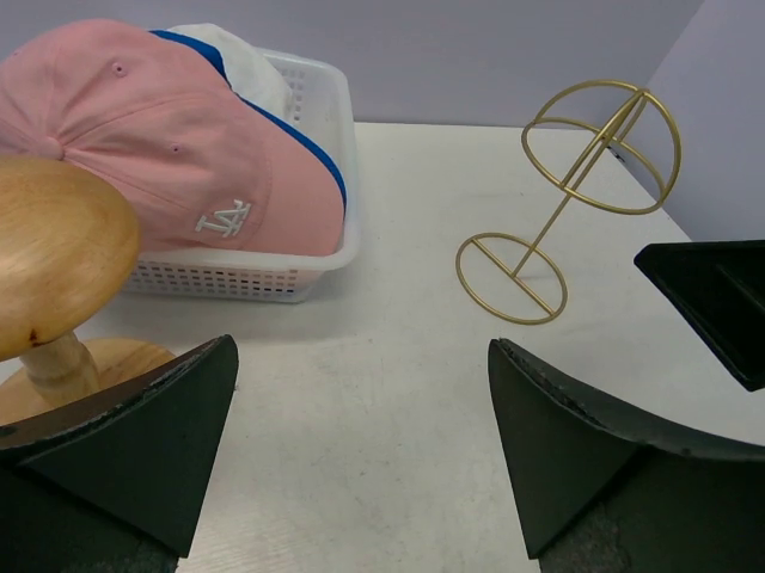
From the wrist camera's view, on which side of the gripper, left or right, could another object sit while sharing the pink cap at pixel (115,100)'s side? Left.
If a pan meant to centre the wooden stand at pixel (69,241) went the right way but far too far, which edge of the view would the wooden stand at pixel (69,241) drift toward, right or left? Right.
